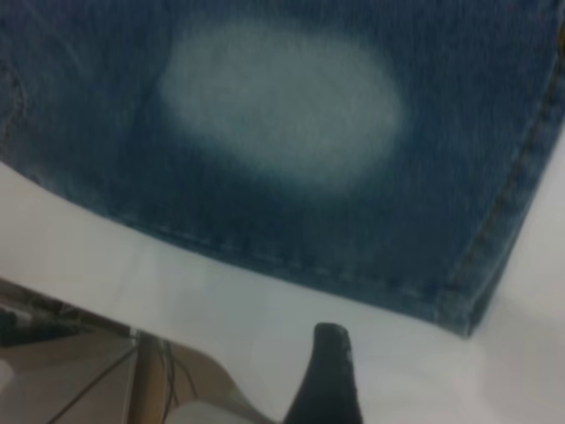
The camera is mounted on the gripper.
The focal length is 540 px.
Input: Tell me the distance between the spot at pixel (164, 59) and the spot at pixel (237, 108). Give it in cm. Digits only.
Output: 7.2
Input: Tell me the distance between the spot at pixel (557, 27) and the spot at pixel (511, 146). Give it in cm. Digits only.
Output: 6.5
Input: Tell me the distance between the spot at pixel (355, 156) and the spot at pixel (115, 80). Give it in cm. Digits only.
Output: 19.9
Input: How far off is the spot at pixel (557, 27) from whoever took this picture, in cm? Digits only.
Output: 28.1
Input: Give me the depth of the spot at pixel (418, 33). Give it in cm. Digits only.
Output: 31.4
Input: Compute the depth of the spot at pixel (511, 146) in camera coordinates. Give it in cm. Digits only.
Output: 28.8
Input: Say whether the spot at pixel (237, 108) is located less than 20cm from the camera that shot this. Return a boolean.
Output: false
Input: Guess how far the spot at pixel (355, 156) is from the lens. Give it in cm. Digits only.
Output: 32.5
